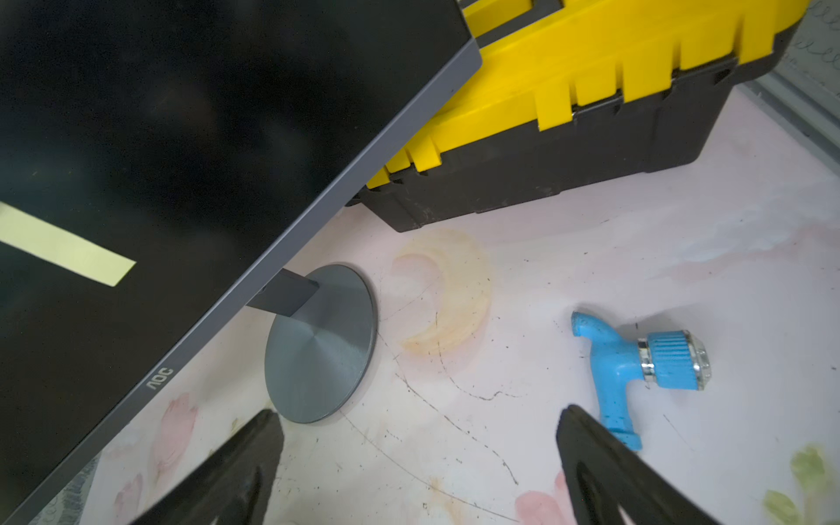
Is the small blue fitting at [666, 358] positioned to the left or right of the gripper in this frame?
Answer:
right
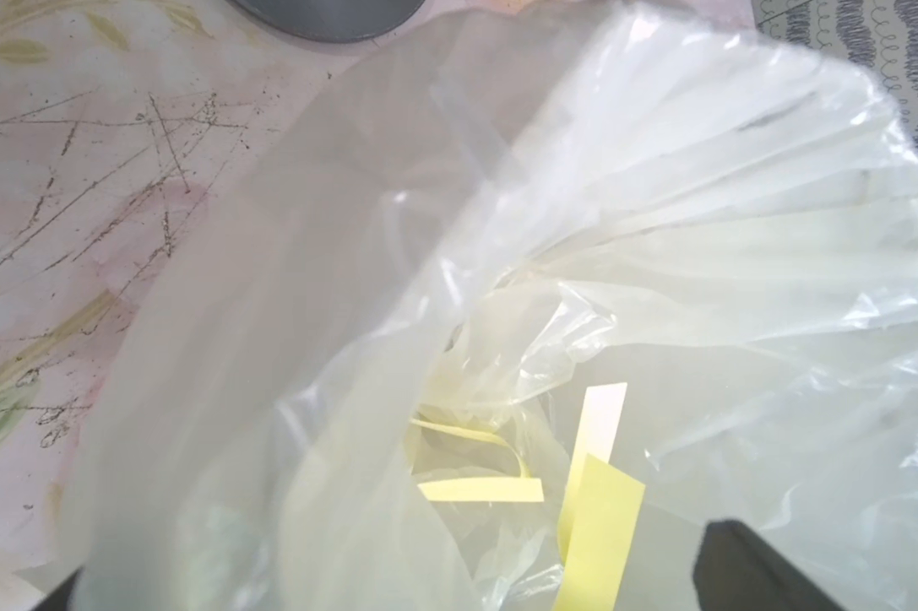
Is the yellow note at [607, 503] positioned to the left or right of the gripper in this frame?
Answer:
right
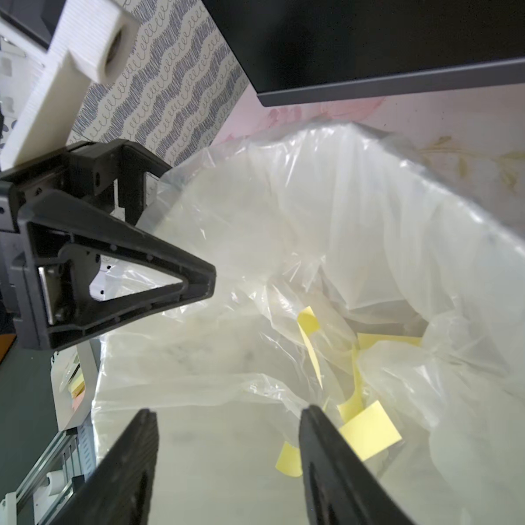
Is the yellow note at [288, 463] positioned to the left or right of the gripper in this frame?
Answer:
right
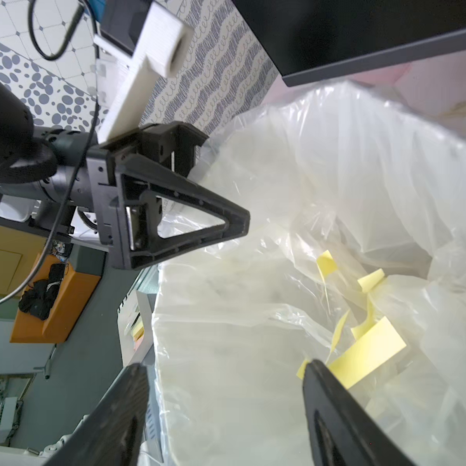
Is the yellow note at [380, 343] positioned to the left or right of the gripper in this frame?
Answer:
right
